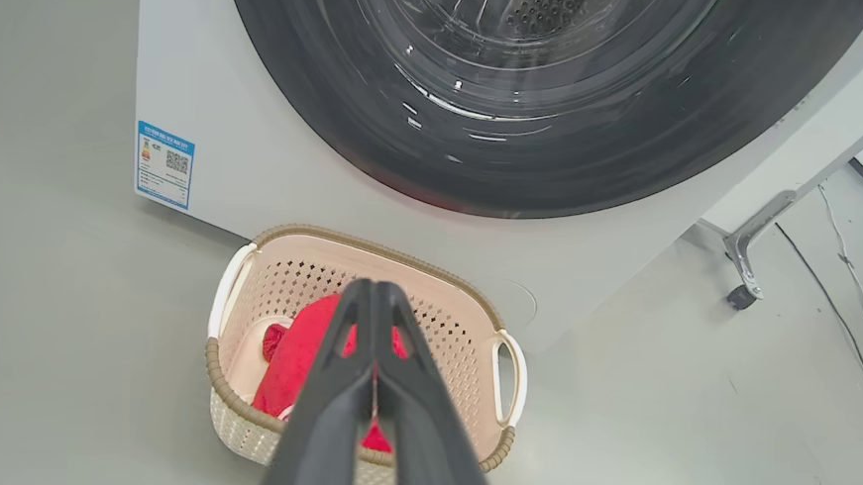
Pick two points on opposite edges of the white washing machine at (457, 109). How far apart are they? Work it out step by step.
Physical span ~ 57.9 cm
Edges: (137, 109), (791, 109)
Apparent span = 791 - 137 = 654 px
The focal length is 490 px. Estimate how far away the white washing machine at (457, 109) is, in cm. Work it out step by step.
Depth = focal length * physical span / apparent span = 490 * 57.9 / 654 = 43.4 cm
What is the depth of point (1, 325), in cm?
44.1
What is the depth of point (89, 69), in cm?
72.2
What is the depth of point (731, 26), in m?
0.34
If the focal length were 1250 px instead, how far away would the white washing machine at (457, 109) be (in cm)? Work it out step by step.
Depth = focal length * physical span / apparent span = 1250 * 57.9 / 654 = 110.7 cm
